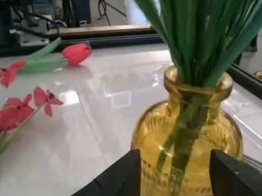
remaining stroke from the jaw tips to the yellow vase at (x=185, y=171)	0.005 meters
